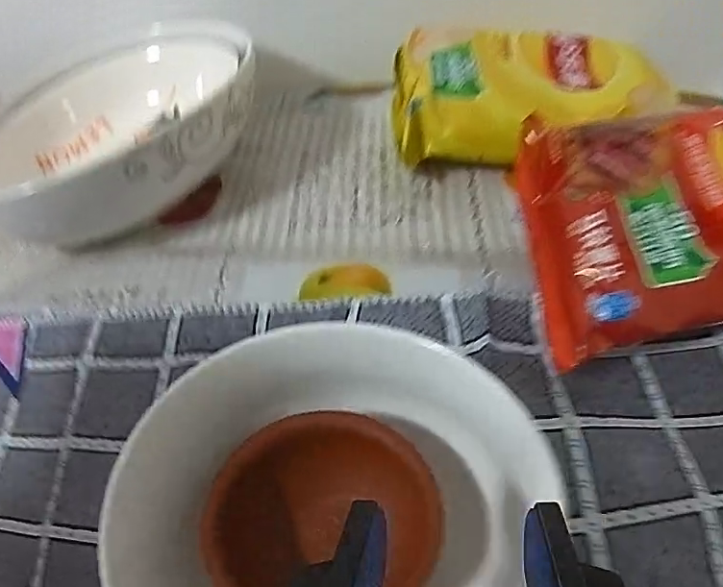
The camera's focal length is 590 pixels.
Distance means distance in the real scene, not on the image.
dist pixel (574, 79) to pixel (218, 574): 12 inches.
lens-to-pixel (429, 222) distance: 12 inches.
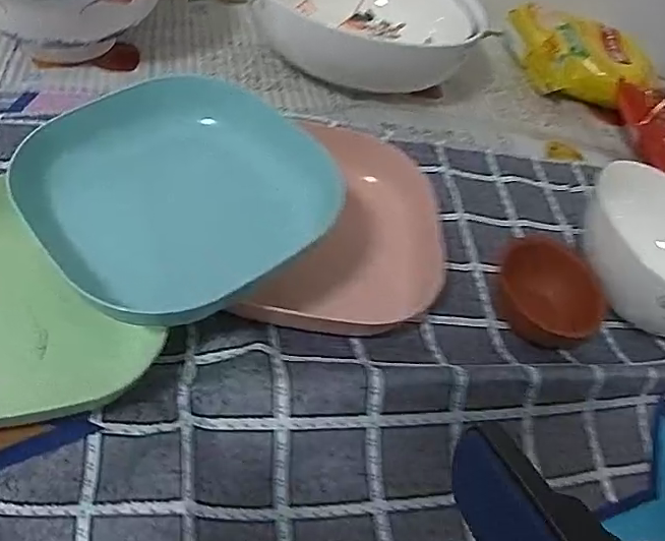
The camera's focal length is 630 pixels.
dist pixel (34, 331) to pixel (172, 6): 14 inches.
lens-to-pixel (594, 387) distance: 12 inches.
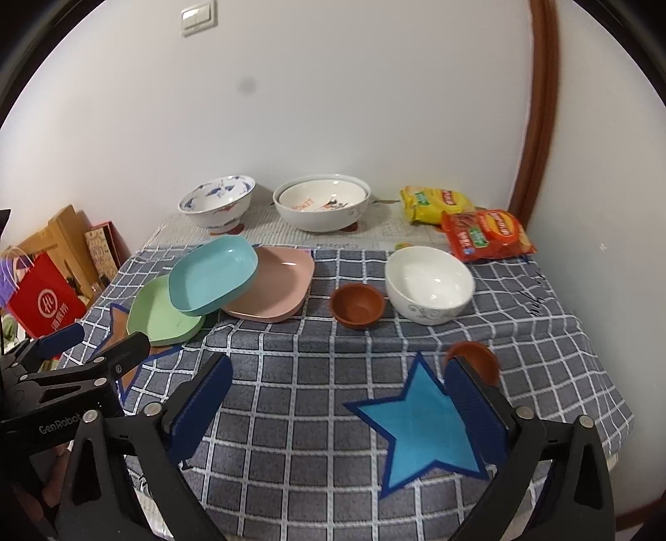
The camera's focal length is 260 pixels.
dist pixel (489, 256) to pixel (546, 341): 7 inches.
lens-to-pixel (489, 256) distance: 16 inches.
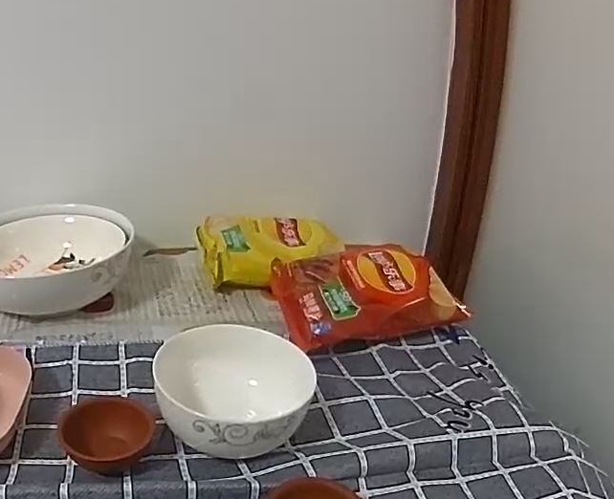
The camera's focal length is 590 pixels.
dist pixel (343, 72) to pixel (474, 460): 19 inches.
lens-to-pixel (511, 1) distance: 27 inches.
